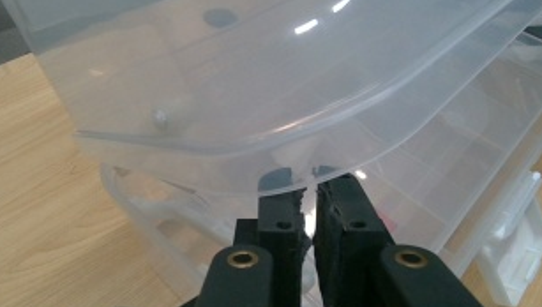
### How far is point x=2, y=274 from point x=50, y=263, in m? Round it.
I get 0.03 metres.

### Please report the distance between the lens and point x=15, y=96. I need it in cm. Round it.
It's roughly 38 centimetres from the lens.

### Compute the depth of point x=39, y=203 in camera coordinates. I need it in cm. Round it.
The camera is 30 centimetres from point x=39, y=203.

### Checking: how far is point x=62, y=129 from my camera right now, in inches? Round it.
Around 14 inches.

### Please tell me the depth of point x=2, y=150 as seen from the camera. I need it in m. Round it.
I'd estimate 0.33 metres.

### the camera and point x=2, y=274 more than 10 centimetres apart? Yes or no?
yes

